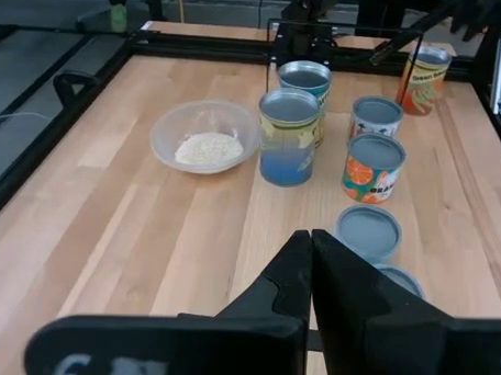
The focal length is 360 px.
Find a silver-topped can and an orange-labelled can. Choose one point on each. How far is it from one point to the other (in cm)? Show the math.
Silver-topped can: pixel (377, 112), depth ~ 46.4 cm
Orange-labelled can: pixel (419, 94), depth ~ 60.7 cm
Offset in the image plane ~ 12.8 cm
Depth offset = 60.7 - 46.4 = 14.3 cm
Total distance = sqrt(offset in the image plane**2 + depth offset**2) = sqrt(12.8**2 + 14.3**2) = 19.2 cm
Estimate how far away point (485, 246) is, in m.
0.442
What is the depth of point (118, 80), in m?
0.690
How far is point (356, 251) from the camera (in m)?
0.341
